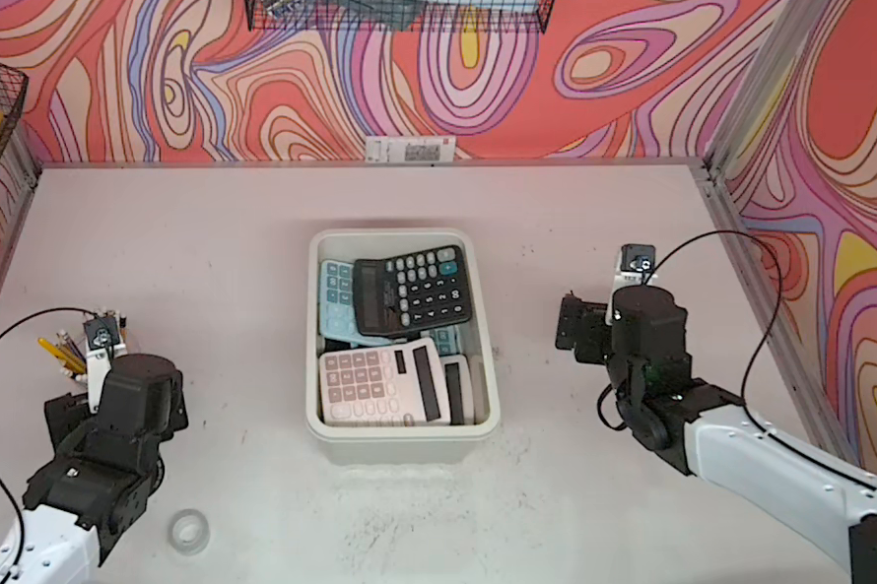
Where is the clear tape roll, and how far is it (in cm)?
(187, 529), 84.9 cm
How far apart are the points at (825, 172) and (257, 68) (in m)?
0.83
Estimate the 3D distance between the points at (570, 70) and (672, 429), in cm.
66.6
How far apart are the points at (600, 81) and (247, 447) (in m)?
0.78
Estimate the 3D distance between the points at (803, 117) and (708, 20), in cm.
19.7
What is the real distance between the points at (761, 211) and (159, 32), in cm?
98.4
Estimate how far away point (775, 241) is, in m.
1.11
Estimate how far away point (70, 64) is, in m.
1.11
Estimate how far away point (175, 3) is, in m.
1.04
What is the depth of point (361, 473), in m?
0.89
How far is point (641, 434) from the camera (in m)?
0.67
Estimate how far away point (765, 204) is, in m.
1.14
